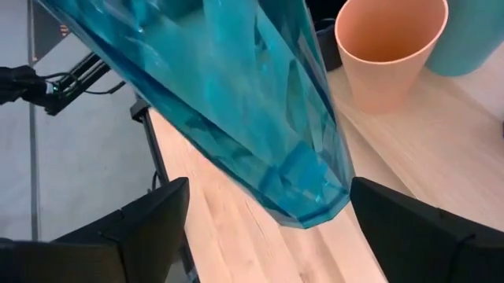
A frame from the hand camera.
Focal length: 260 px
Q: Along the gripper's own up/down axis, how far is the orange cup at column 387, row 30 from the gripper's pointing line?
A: Up by 72 millimetres
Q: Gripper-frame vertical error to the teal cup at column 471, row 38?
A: Up by 63 millimetres
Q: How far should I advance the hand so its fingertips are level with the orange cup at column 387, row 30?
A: About 172 millimetres
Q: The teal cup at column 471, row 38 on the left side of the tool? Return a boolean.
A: False
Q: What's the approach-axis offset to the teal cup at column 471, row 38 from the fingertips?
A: About 146 millimetres
